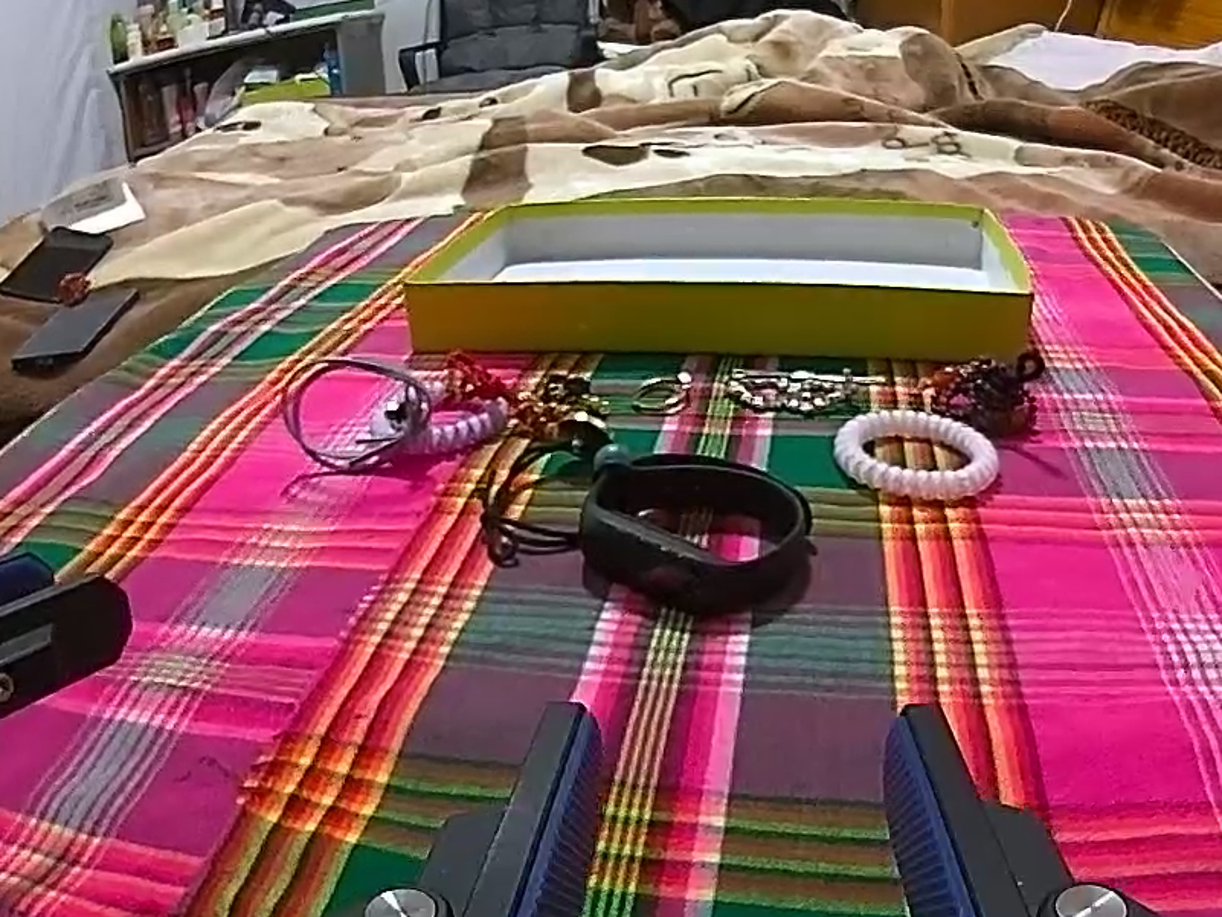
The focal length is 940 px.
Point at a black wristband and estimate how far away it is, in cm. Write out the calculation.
Position in the image: (629, 550)
Endpoints: (585, 506), (805, 561)
Apparent span = √((805 − 585)² + (561 − 506)²) = 227 px
Actual span ≈ 6.3 cm
Depth = focal length × actual span ÷ apparent span = 940 × 6.3 ÷ 227 = 26.1 cm
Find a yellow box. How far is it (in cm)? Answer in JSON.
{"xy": [891, 295], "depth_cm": 37.8}
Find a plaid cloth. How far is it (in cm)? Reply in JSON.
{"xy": [1196, 640], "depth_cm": 23.2}
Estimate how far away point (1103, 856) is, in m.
0.172
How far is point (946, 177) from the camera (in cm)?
93.3
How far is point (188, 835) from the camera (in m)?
0.176
